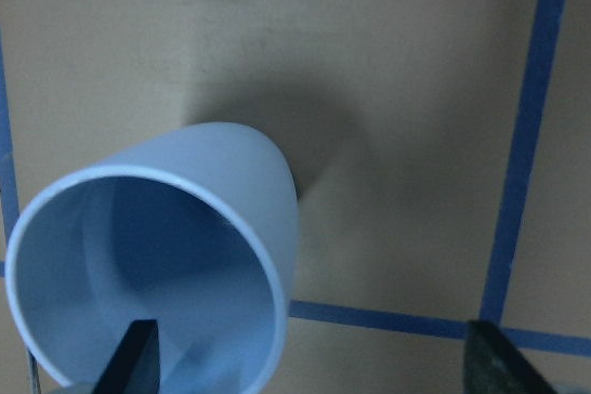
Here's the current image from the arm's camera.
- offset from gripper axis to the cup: 5.4 cm to the left; 1.7 cm up
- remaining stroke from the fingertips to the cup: 5.7 cm
